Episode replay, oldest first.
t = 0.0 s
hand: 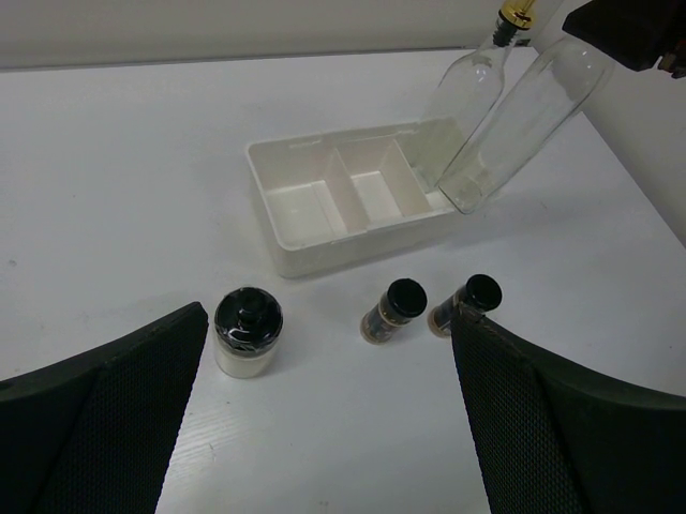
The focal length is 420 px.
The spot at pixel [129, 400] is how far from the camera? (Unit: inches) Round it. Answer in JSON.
{"result_in": 4}
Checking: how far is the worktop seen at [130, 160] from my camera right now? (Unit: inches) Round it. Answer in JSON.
{"result_in": 21}
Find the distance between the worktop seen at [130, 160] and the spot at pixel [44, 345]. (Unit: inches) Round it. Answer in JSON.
{"result_in": 9}
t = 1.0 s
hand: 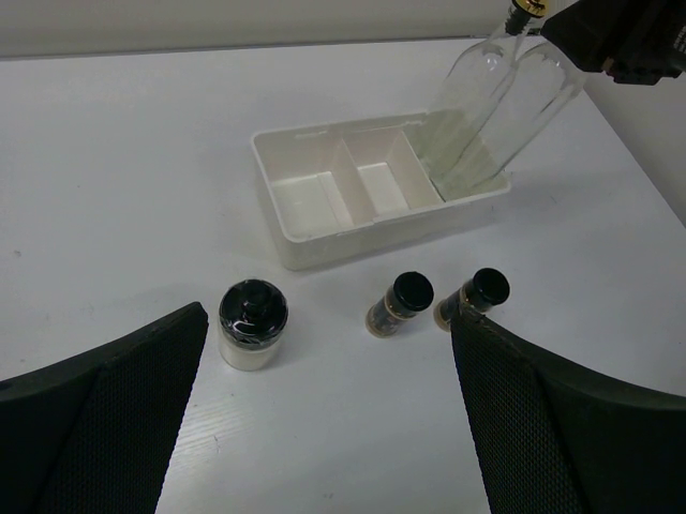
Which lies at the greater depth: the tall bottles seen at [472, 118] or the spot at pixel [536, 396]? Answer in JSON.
{"result": "tall bottles seen at [472, 118]"}
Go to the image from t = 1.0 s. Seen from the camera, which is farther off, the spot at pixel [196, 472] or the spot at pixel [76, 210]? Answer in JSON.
{"result": "spot at pixel [76, 210]"}
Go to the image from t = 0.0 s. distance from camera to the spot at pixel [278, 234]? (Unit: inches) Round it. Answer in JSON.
{"result_in": 17}
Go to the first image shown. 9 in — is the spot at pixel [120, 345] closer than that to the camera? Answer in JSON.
{"result": true}
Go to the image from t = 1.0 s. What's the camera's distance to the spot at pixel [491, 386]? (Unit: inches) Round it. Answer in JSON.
{"result_in": 4}
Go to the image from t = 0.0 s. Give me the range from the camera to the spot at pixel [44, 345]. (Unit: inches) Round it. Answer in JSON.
{"result_in": 16}
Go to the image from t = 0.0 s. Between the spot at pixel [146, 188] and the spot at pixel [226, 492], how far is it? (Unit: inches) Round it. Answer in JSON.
{"result_in": 14}
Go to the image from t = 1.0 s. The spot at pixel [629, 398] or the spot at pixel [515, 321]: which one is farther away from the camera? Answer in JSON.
{"result": "spot at pixel [515, 321]"}
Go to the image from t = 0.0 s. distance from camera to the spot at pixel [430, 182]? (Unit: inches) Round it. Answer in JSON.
{"result_in": 24}
